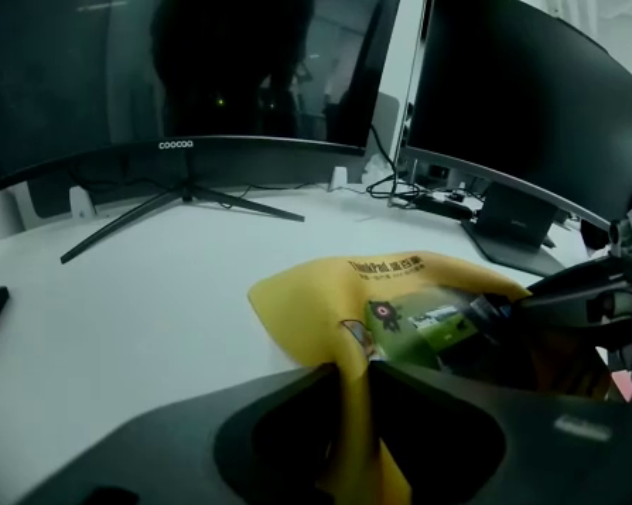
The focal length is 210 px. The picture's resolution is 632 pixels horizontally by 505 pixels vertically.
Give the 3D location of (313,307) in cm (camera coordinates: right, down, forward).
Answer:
(-0.2, 3.7, 14.0)

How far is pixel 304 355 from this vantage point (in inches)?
4.96

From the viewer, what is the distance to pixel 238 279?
18.7cm

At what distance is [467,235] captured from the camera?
0.346 m

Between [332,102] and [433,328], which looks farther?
[332,102]

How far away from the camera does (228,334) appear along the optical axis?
0.445 feet

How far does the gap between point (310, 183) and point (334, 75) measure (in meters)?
0.236

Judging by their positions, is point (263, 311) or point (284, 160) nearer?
point (263, 311)

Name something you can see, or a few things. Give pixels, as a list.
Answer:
- yellow sheet [354,456]

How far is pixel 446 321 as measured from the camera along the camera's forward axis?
0.154m

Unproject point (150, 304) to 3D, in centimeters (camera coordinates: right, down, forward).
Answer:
(-13.2, 4.0, 14.8)

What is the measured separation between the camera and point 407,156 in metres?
0.288

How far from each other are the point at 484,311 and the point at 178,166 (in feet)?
1.532

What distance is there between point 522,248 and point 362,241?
328mm

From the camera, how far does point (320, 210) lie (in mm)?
371

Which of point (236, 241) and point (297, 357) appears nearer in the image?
point (297, 357)

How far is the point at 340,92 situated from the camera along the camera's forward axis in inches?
11.37

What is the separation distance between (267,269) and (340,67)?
0.312 metres
